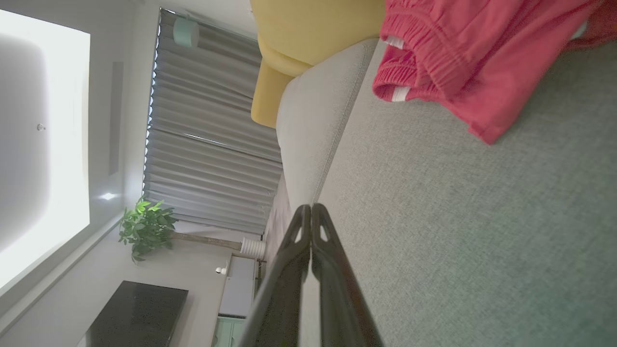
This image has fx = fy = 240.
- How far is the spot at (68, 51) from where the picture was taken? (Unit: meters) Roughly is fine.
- Close to 2.01 meters.
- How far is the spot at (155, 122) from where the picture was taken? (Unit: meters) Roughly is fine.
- Close to 3.34 meters.
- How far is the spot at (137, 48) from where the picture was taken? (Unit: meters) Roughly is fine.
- Close to 2.91 meters.
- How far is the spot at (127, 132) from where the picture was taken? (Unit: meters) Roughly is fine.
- Close to 3.26 meters.
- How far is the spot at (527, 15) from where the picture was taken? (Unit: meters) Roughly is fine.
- Close to 0.10 meters.
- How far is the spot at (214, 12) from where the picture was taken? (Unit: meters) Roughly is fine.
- Close to 2.27 meters.
